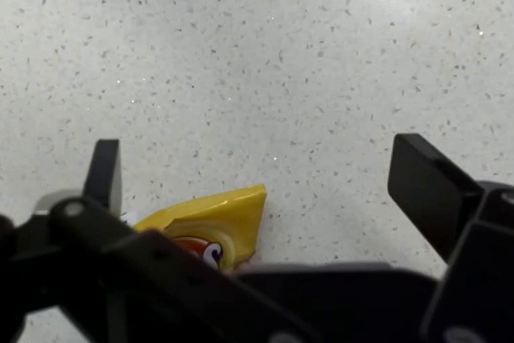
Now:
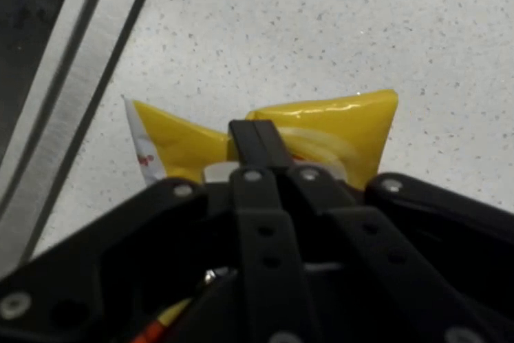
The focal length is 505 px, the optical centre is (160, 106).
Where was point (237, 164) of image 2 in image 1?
on the gripper
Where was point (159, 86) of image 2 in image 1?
out of view
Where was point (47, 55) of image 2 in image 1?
out of view
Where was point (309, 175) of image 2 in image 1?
on the gripper
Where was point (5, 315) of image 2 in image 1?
on the gripper
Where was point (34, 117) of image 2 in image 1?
out of view
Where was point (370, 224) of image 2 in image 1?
on the gripper
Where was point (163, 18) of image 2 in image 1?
out of view
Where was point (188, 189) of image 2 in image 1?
on the gripper
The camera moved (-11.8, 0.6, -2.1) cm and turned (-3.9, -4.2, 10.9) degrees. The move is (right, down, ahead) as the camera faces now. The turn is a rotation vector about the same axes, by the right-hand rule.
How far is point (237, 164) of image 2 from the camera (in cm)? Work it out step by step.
Match in image 1: it moves with the camera, so can't triangulate
Depth ≈ 14.5 cm
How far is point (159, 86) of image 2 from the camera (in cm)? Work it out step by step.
Match in image 1: out of view, so can't triangulate
Depth ≈ 34.7 cm
